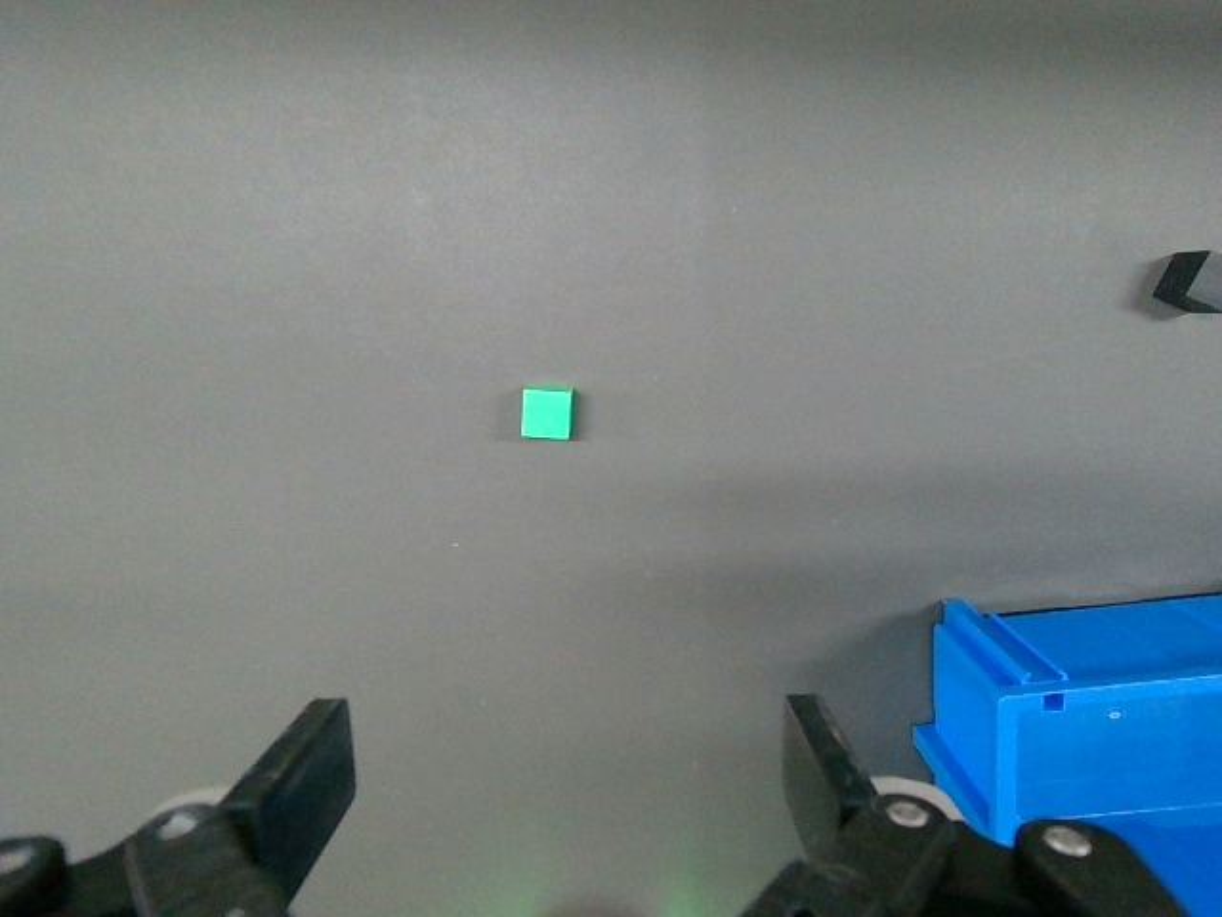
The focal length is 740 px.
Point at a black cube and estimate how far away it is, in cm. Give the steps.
Pixel: (1186, 281)
Opposite edges: (1186, 253), (1186, 312)
Size in pixels = 312 - 253 = 59 px
Real size ≈ 4.4 cm
Depth = focal length · real size / size in pixels = 740 · 4.4 / 59 = 55.2 cm
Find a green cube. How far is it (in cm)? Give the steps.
Pixel: (548, 413)
Opposite edges: (546, 437), (549, 387)
Size in pixels = √((549 - 546)² + (437 - 387)²) = 50 px
Real size ≈ 3.7 cm
Depth = focal length · real size / size in pixels = 740 · 3.7 / 50 = 54.8 cm
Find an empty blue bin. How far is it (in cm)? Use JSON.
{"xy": [1068, 698], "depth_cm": 47.1}
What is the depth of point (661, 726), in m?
0.644
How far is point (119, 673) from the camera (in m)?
0.633
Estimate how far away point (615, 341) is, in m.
0.569
